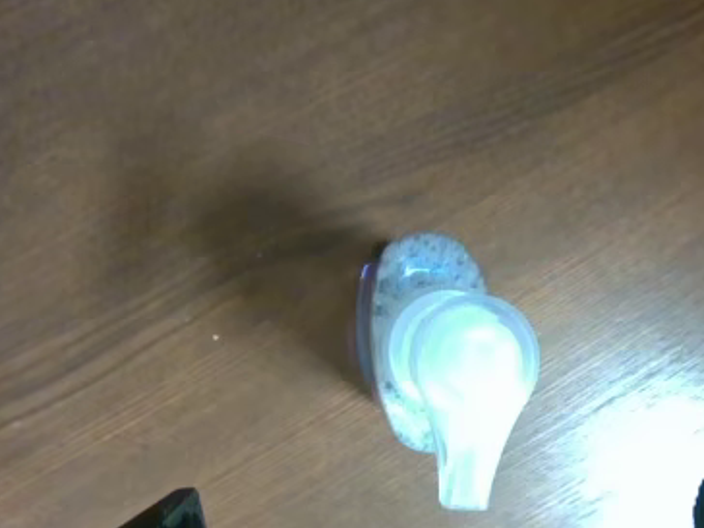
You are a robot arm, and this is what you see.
Input: How far away from the viewer does the point at 594,198 sit? Give it in centimeters. Digits only.
Output: 33.7
Input: how far apart the point at 594,198 and the point at 161,231
Give it in centimeters. Digits only.
Output: 22.9
Input: Can you tell how far the point at 45,443 is from the camera? Give it in centimeters. Digits only.
Output: 31.5
Input: Find the depth of the point at 637,122. Give it in centimeters. Digits only.
Output: 34.1
Input: Tell me the distance from the viewpoint to the point at 161,231. Give it in centimeters. Digits only.
Output: 32.3
Input: Can you tell how far the point at 236,521 is from the camera? Give it in centimeters. Digits only.
Output: 31.7
